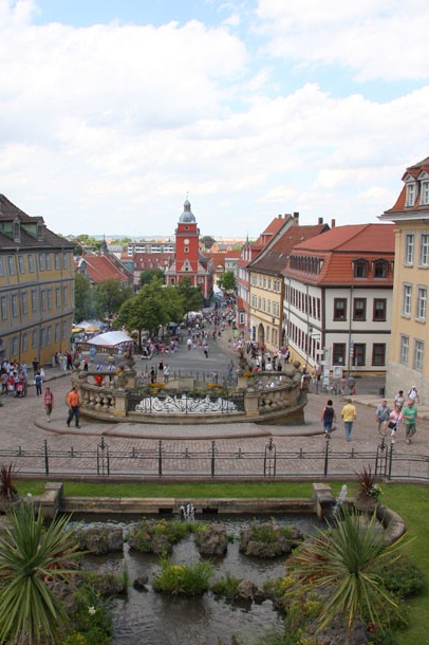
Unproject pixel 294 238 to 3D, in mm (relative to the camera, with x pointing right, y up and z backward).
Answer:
(8826, 9289, -75493)

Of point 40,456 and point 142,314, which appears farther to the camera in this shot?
point 142,314

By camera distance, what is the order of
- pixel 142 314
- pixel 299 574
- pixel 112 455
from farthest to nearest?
1. pixel 142 314
2. pixel 112 455
3. pixel 299 574

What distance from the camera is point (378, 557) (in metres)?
9.86

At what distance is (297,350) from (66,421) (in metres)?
35.9

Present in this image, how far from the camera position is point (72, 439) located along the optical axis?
2303 cm

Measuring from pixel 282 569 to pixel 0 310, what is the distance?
37.5m

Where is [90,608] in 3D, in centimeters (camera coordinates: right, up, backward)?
(-217, -501, -1164)

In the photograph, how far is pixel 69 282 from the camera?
62.6 metres

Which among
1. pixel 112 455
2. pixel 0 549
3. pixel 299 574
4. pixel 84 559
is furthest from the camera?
pixel 112 455

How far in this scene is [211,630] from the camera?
11.9m

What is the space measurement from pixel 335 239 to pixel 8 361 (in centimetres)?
2663

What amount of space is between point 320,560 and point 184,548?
4.90 metres

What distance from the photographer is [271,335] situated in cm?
7430

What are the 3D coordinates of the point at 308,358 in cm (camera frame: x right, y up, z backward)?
(739, -290, -5369)

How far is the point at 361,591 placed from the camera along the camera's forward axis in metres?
9.53

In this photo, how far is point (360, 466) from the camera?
1974cm

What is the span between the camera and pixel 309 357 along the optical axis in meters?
53.3

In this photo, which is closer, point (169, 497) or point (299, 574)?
point (299, 574)

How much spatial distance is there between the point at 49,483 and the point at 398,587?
8.76m

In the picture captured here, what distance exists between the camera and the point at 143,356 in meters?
64.6

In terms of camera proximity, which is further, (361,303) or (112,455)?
(361,303)

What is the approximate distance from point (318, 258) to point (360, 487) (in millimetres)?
37497
